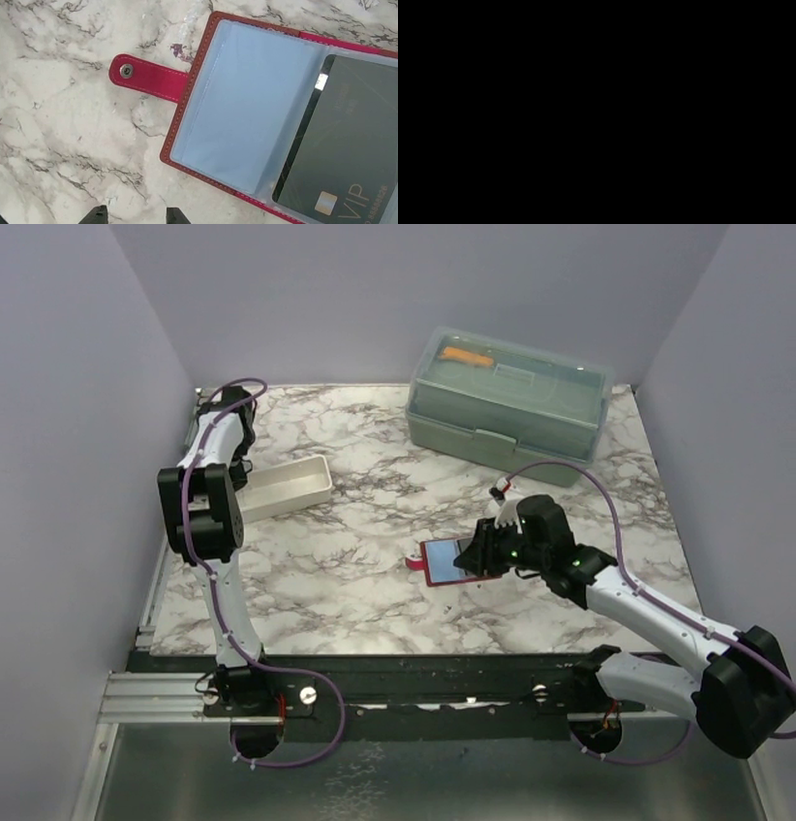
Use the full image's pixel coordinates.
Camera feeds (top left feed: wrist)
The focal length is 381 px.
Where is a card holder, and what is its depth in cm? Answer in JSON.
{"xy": [235, 115], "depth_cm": 22.9}
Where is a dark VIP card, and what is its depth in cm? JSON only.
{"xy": [361, 148], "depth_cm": 19.1}
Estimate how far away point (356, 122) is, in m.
0.192
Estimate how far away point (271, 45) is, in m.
0.218
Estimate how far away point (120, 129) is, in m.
0.288
